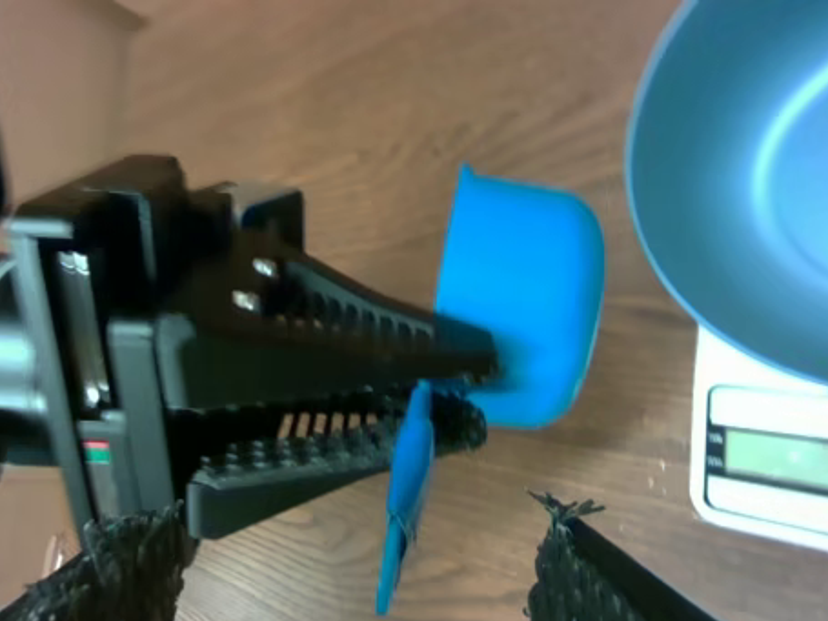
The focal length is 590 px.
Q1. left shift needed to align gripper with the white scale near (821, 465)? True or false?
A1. False

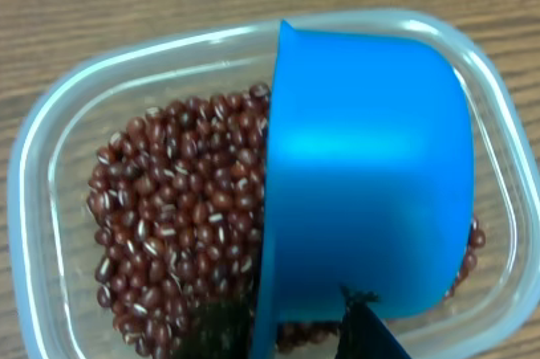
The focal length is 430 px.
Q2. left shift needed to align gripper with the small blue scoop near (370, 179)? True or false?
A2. False

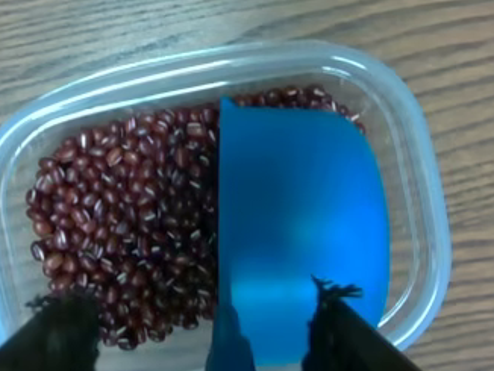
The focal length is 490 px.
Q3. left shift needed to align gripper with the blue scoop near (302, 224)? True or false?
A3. False

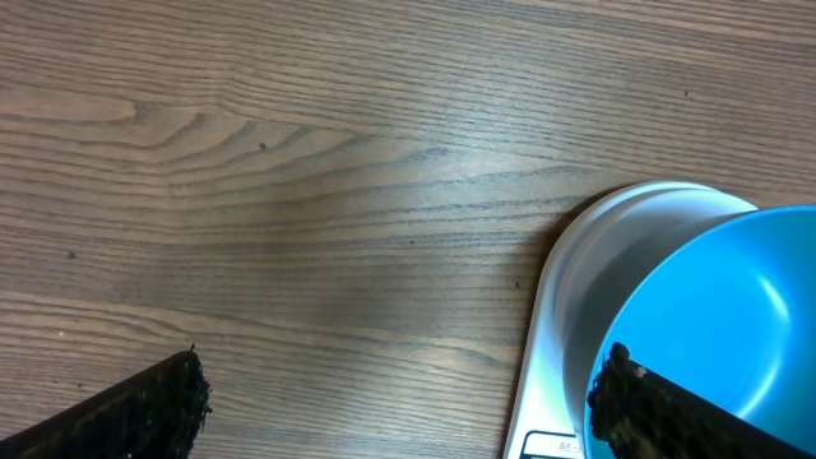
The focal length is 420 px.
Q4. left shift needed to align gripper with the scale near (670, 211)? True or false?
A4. False

